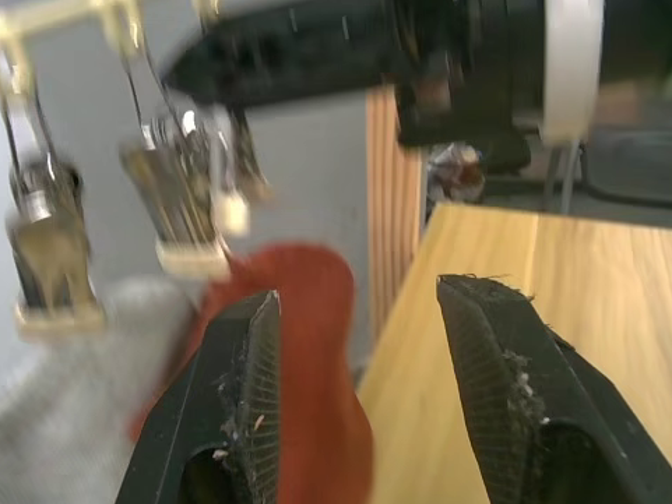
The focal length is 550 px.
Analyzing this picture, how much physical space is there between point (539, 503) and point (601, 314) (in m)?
0.38

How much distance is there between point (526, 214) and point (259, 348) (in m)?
0.50

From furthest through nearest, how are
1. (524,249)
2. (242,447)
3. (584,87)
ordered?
(524,249) → (584,87) → (242,447)

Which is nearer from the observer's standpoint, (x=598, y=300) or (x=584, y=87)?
(x=584, y=87)

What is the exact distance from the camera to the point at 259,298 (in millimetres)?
96

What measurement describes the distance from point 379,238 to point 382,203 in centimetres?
3.4

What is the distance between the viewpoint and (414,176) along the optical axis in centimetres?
46.7

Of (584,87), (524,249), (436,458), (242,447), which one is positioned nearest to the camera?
(242,447)

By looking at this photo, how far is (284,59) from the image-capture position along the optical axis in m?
0.14

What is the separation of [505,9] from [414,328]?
0.982 ft

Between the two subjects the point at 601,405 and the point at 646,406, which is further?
the point at 646,406

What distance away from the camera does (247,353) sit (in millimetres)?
78

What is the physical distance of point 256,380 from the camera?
77 millimetres

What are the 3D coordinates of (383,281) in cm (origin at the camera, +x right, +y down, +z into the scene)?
(4.5, 2.8, 51.9)

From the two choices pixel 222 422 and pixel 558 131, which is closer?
pixel 222 422

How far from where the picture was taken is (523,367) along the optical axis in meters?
0.07

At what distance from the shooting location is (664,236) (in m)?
0.49

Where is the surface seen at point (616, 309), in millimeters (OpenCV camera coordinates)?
(209, 43, 412)

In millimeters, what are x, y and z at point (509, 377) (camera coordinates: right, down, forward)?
(22, 16, 71)

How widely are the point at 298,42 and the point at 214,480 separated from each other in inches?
4.14

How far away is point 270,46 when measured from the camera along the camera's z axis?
13.6cm

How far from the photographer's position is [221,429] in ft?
0.21

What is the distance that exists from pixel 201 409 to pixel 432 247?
0.44 m
